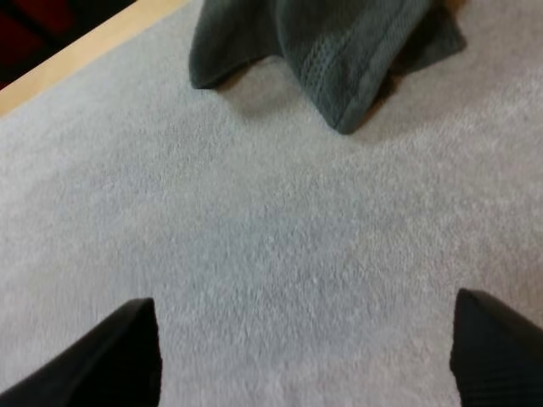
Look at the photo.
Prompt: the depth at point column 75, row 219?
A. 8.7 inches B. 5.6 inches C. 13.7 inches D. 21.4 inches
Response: D

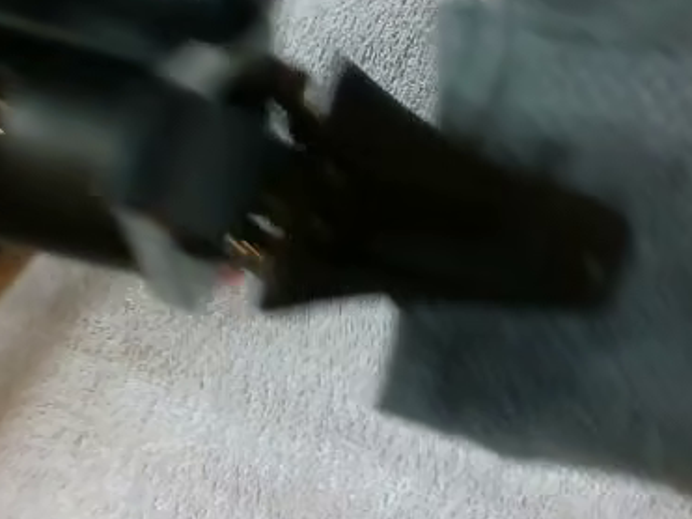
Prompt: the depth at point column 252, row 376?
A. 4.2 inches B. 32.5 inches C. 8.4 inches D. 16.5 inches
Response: D

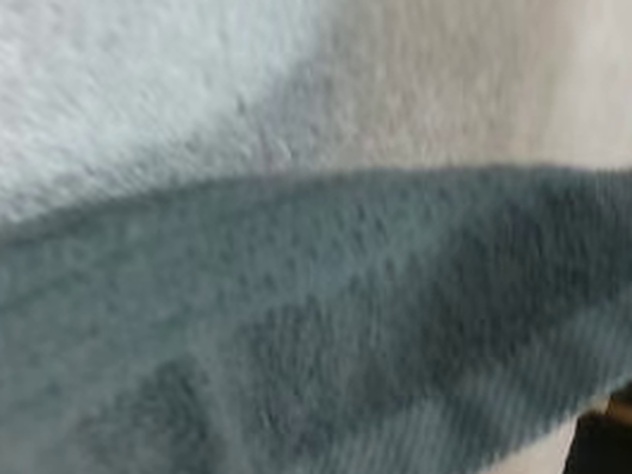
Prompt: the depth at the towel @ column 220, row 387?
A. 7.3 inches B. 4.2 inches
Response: A

